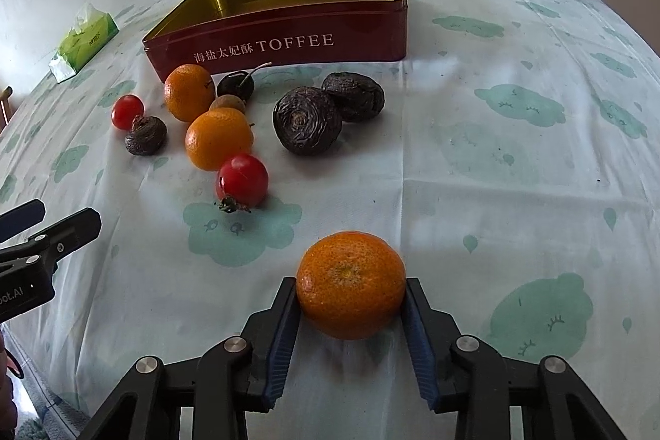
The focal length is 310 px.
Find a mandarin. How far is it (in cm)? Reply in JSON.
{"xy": [349, 284], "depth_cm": 10.0}
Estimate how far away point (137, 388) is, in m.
0.052
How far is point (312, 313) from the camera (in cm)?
10.2
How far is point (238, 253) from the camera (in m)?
0.142
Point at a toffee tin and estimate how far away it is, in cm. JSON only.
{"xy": [301, 39], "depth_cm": 20.0}
